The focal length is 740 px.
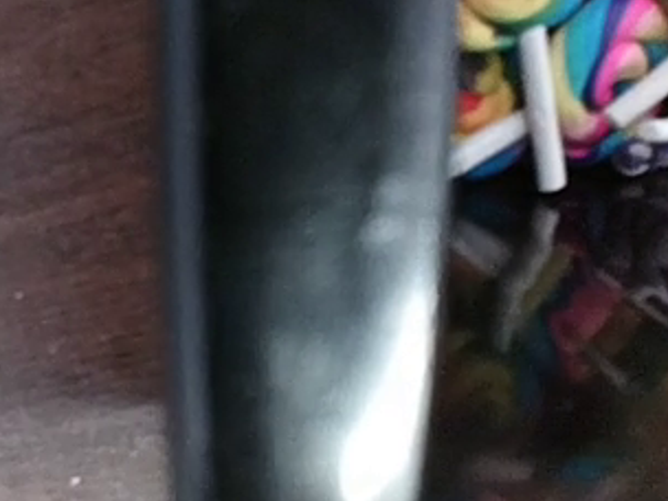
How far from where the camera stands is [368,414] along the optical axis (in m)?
0.037

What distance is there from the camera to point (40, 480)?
0.113 metres

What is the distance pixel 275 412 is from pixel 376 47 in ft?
0.059

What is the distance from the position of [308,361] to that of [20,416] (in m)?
0.090

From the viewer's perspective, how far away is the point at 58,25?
0.090 metres

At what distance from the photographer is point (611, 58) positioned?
95 mm

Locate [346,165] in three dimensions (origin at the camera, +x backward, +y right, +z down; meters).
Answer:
(-0.033, 0.001, -0.004)

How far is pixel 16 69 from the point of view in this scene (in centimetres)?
9.1

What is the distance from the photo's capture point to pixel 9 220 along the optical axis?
0.319 ft

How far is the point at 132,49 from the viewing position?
0.093m

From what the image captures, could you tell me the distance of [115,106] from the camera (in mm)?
95

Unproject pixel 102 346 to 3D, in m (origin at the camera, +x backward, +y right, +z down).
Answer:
(-0.107, -0.034, 0.015)

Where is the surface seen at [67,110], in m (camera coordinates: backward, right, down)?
(-0.094, -0.036, -0.019)

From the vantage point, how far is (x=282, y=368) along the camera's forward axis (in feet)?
0.115
